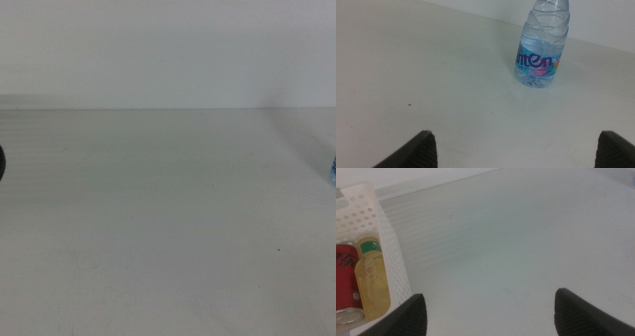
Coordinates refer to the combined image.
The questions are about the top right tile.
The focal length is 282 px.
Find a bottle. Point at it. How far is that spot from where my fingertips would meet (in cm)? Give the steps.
Where the fingertips would meet: at (518, 149), depth ≈ 11.9 cm
Bottle: at (544, 33), depth ≈ 38.2 cm
Forward = object depth - fingertip depth = 38.2 - 11.9 = 26.3 cm
Right of the fingertips ≈ 4.9 cm
Down from the fingertips ≈ -8.6 cm
Distance = √(forward² + right² + down²) = √(26.3² + 4.9² + (-8.6)²) = 28.1 cm
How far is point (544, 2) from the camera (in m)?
0.371
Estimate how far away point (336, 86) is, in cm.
35.9
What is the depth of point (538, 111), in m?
0.387
